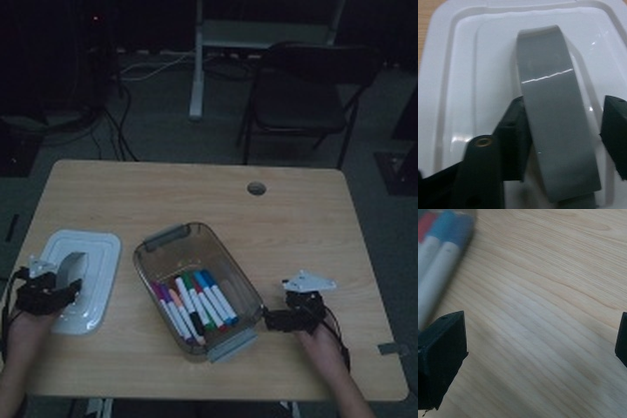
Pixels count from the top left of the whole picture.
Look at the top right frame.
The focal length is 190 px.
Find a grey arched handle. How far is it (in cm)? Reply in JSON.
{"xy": [553, 100], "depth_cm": 8.4}
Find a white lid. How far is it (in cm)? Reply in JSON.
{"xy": [453, 87], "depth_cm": 13.0}
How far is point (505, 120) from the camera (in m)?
0.075
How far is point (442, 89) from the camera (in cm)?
12.6
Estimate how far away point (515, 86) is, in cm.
13.6
